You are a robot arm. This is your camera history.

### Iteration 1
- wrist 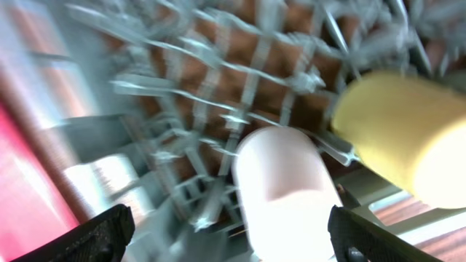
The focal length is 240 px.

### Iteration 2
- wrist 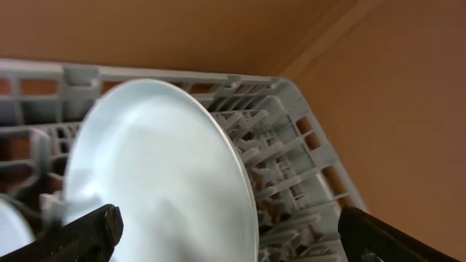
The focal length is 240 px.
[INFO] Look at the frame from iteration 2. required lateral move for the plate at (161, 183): Left.
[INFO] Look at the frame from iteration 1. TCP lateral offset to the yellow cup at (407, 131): Right: 0.10 m.
